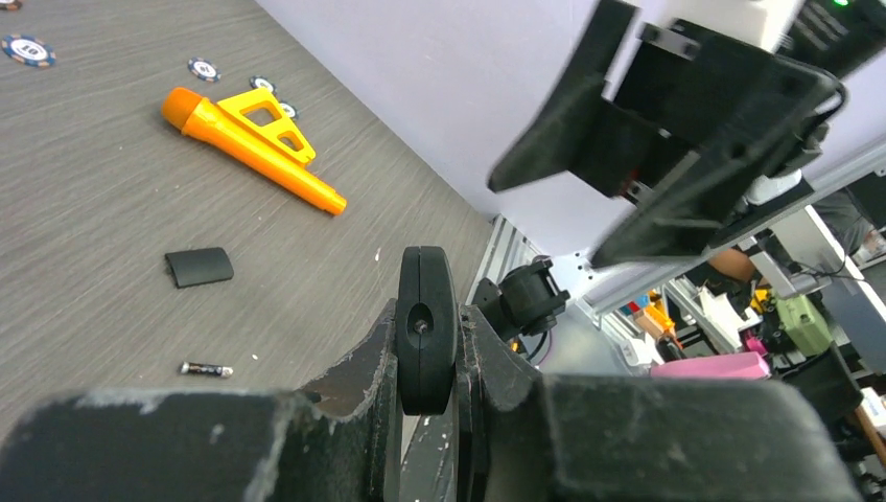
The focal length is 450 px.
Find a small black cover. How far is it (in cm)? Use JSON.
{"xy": [201, 266], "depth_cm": 44.8}
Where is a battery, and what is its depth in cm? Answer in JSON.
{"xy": [192, 368], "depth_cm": 39.2}
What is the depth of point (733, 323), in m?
1.462
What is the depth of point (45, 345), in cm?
34.0
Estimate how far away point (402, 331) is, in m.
0.107
